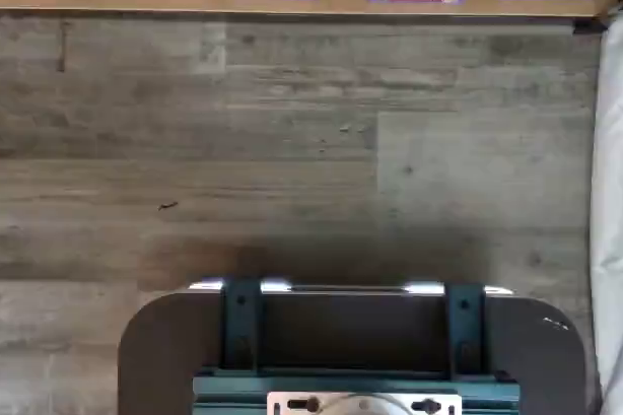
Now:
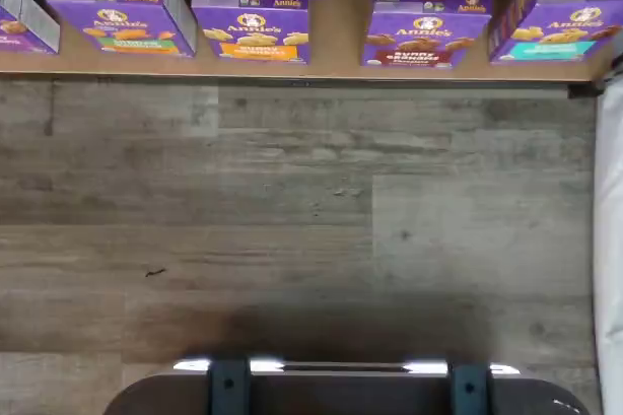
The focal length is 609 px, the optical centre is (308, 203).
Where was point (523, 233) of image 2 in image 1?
[523, 168]
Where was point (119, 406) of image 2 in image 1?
[140, 321]
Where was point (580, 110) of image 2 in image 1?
[585, 46]
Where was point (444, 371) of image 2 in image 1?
[441, 291]
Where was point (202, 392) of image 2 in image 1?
[216, 308]
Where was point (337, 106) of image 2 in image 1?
[343, 42]
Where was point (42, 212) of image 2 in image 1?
[57, 147]
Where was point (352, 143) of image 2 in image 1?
[358, 80]
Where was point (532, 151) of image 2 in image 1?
[535, 88]
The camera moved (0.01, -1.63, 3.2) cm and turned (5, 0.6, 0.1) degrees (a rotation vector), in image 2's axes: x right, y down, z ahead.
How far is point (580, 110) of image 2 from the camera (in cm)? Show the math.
Same point in image 1: (585, 46)
Lens distortion: small
With the camera's turn undone = (585, 46) rotated by (-5, -0.6, -0.1) degrees = (572, 102)
Parallax in x = 572 - 580 = -8 px, too small to triangulate
Depth by eye: about 97.5 cm
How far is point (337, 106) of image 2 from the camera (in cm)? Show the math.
Same point in image 1: (343, 42)
Lens distortion: small
With the camera's turn undone = (343, 42) rotated by (-5, -0.6, -0.1) degrees = (336, 98)
Parallax in y = 98 - 106 = -8 px, too small to triangulate
Depth by eye: about 97.9 cm
